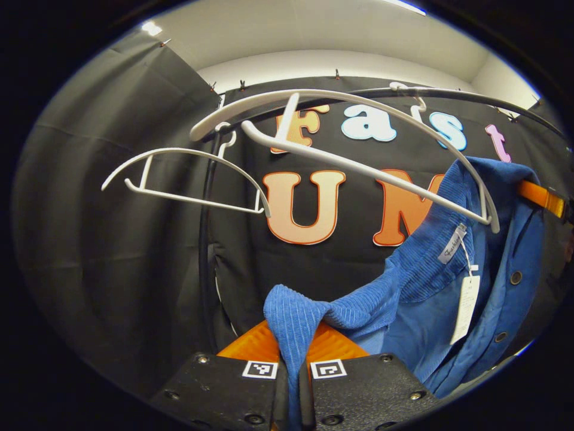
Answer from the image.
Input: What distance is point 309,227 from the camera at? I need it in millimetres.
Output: approximately 732 millimetres
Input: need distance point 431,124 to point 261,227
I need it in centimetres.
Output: approximately 94.4 centimetres
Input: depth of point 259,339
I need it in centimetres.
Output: approximately 9.3 centimetres
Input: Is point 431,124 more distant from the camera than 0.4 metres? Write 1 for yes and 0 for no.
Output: 1
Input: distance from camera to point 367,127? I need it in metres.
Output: approximately 0.670 metres
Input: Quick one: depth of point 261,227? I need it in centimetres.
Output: approximately 81.2 centimetres
